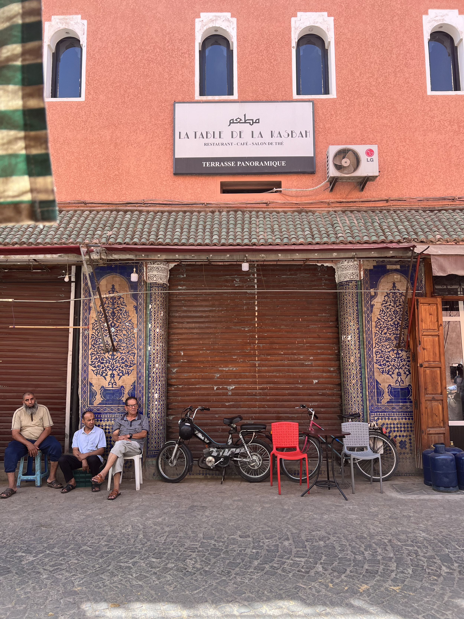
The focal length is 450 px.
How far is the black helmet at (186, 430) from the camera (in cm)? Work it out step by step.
Opposite edges: (185, 419), (185, 440)
Physical span ~ 34.3 cm
Span in the image = 440 - 419 = 21 px
Distance from the camera = focal length * physical span / span in the image = 450 * 34.3 / 21 = 735.0 cm
